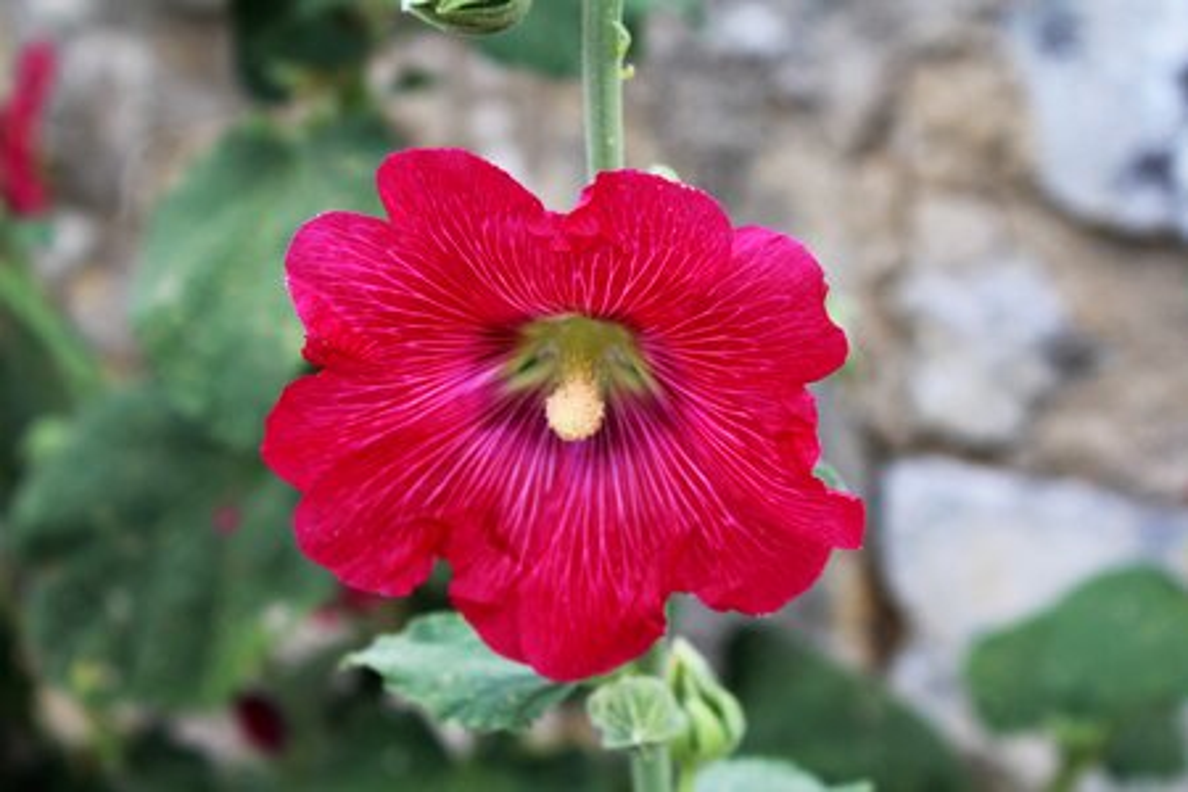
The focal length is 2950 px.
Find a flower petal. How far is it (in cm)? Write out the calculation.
Location: (576, 545)
Opposite edges: (521, 661), (640, 413)
Size in pixels = sqrt((640 - 521)**2 + (661 - 413)**2) = 275 px
Real size ~ 4.5 cm
Depth = focal length * real size / size in pixels = 2950 * 4.5 / 275 = 48.3 cm
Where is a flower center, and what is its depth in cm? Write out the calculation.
Location: (576, 370)
Opposite edges: (508, 365), (653, 381)
Size in pixels = sqrt((653 - 508)**2 + (381 - 365)**2) = 146 px
Real size ~ 2.5 cm
Depth = focal length * real size / size in pixels = 2950 * 2.5 / 146 = 50.5 cm
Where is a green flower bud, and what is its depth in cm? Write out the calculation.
Location: (703, 708)
Opposite edges: (682, 640), (716, 759)
Size in pixels = sqrt((716 - 682)**2 + (759 - 640)**2) = 124 px
Real size ~ 2.3 cm
Depth = focal length * real size / size in pixels = 2950 * 2.3 / 124 = 54.7 cm
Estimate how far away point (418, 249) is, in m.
0.461
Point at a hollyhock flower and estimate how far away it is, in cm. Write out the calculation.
Location: (561, 405)
Opposite edges: (307, 336), (856, 500)
Size in pixels = sqrt((856 - 307)**2 + (500 - 336)**2) = 573 px
Real size ~ 9.3 cm
Depth = focal length * real size / size in pixels = 2950 * 9.3 / 573 = 47.9 cm
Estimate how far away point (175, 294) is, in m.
0.791
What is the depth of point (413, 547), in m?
0.485
